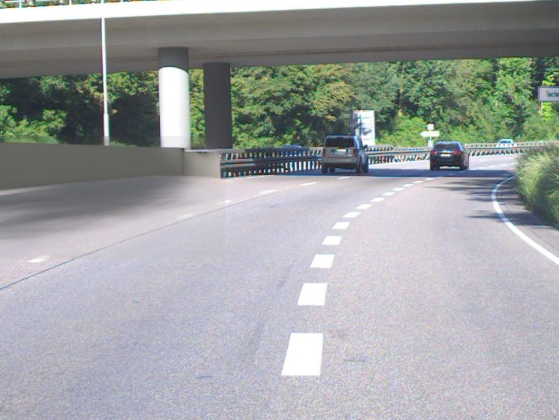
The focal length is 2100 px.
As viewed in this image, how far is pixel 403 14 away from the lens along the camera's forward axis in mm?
77919

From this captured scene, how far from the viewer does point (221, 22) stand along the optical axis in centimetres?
8001

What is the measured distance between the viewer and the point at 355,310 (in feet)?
61.3

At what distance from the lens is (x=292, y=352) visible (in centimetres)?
1501

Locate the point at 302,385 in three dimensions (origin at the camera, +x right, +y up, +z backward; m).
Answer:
(0.14, -1.09, -13.09)

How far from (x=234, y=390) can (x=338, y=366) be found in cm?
149

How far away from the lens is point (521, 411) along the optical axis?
11.9m

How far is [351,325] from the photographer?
17.3 m

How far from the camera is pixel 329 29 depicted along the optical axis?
78.9 metres

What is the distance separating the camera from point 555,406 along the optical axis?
12.1 meters

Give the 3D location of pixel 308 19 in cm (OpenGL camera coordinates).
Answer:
(107, 711, -7890)

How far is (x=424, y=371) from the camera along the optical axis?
1393cm

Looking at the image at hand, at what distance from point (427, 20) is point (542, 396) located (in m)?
65.8

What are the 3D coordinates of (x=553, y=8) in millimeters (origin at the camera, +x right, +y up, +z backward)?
(10073, 7343, -76652)
